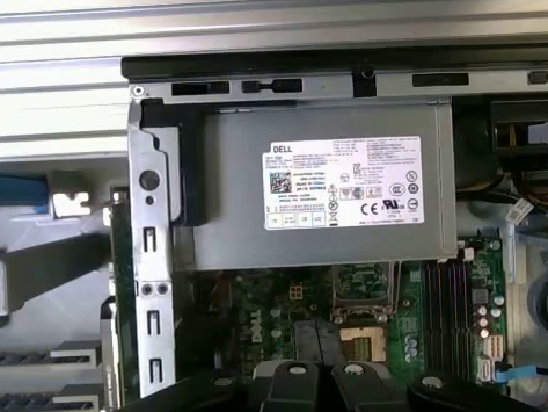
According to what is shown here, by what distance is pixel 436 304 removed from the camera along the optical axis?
363mm

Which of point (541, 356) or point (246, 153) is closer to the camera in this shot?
point (246, 153)

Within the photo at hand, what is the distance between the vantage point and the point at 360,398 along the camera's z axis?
0.100m

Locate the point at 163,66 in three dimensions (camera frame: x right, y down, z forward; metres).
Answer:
(-0.051, -0.064, 0.210)

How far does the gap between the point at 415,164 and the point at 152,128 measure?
0.126m

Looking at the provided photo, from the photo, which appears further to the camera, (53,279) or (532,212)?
(532,212)

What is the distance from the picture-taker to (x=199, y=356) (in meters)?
0.229

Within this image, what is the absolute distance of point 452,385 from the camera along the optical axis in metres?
0.106

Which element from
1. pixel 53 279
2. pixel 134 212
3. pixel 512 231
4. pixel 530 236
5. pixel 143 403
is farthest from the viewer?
pixel 512 231

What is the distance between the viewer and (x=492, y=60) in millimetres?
208

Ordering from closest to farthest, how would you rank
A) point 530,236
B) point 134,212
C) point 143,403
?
point 143,403 → point 134,212 → point 530,236

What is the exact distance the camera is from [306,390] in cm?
10.4

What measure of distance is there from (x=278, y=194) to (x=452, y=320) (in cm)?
21.9

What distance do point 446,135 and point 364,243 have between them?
0.067m

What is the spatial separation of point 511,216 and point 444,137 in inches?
6.33

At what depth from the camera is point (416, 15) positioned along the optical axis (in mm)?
370

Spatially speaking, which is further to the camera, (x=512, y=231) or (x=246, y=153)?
(x=512, y=231)

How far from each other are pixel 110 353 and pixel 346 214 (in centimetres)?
19.0

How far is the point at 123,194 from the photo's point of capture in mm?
328

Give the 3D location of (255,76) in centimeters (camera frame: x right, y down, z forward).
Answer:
(-0.8, -6.0, 21.1)

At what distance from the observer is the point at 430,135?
0.726 ft

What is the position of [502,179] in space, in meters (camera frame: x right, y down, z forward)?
(0.177, -0.021, 0.348)

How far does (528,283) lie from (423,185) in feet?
0.735
